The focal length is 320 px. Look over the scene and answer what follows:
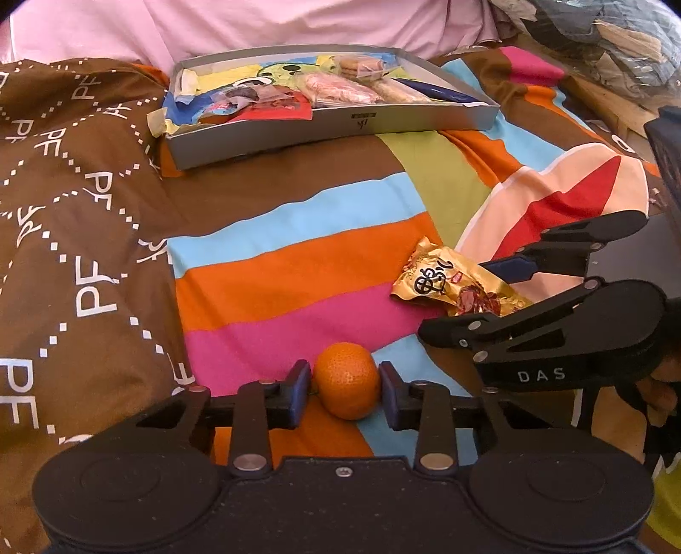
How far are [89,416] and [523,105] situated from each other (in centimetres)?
51.6

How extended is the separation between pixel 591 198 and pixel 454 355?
24.2 centimetres

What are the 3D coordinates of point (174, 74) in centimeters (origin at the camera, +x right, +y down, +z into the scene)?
(-20.8, -26.9, 27.9)

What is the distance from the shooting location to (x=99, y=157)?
167 millimetres

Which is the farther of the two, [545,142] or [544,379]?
[545,142]

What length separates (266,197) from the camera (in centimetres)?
23.0

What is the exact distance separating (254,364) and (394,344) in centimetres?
7.8

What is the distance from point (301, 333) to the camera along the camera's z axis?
0.170 m

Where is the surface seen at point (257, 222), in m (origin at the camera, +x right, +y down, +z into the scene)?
(-0.061, -0.050, 0.213)

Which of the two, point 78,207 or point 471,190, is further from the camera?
point 471,190

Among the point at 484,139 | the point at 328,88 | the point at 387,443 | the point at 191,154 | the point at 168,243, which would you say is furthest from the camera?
the point at 484,139

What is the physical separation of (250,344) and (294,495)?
0.116 metres

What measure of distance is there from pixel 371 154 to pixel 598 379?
0.776ft

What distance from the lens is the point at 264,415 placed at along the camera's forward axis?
0.268 ft

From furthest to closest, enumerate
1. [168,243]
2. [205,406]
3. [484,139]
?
[484,139] > [168,243] > [205,406]

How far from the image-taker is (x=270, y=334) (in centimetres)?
16.6

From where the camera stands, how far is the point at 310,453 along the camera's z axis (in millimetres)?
127

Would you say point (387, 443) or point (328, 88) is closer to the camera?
point (387, 443)

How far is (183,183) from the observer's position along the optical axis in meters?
0.229

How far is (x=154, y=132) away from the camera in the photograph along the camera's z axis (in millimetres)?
191

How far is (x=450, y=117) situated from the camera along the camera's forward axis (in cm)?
27.8

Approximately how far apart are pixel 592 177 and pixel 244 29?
0.482 meters

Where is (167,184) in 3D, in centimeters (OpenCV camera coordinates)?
(-14.6, -9.1, 22.4)
